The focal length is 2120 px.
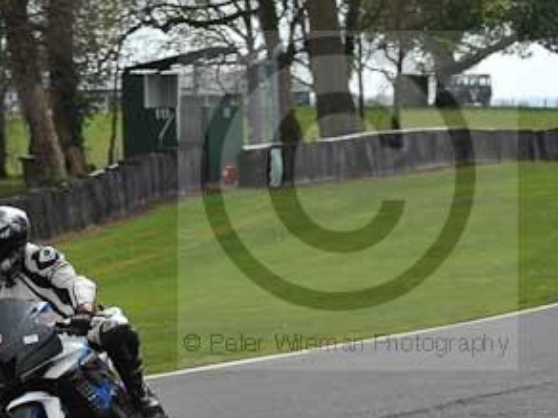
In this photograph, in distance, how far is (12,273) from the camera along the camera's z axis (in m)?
11.2

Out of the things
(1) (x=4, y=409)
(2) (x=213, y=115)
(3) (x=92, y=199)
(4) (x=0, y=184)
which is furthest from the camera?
(4) (x=0, y=184)

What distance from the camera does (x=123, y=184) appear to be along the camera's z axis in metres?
46.2

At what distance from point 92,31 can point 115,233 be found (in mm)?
9802

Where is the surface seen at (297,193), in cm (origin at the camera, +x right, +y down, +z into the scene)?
(39, -33, 4592)

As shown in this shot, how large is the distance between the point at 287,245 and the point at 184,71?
1834 centimetres

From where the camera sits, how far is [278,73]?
56235 millimetres

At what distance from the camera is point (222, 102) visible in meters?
54.0

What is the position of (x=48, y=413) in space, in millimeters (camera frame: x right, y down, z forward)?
(-1169, 1038, 10821)

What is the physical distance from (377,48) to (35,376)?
2346 inches

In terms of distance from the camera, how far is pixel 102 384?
11.4 metres

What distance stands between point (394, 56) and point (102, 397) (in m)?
62.5

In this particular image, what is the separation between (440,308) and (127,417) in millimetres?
15587

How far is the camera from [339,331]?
79.3 feet

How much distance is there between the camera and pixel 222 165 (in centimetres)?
4972

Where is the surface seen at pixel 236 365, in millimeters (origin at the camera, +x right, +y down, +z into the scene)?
(-410, 1498, 20312)

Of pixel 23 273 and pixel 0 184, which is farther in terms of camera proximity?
pixel 0 184

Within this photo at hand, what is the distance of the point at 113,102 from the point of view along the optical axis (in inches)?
2685

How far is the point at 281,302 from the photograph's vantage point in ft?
96.2

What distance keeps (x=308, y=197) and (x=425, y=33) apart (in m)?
32.7

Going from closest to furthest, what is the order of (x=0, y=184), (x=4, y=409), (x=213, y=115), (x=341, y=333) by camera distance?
1. (x=4, y=409)
2. (x=341, y=333)
3. (x=213, y=115)
4. (x=0, y=184)

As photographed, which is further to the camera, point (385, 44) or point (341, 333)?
point (385, 44)

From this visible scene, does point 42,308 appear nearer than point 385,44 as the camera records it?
Yes
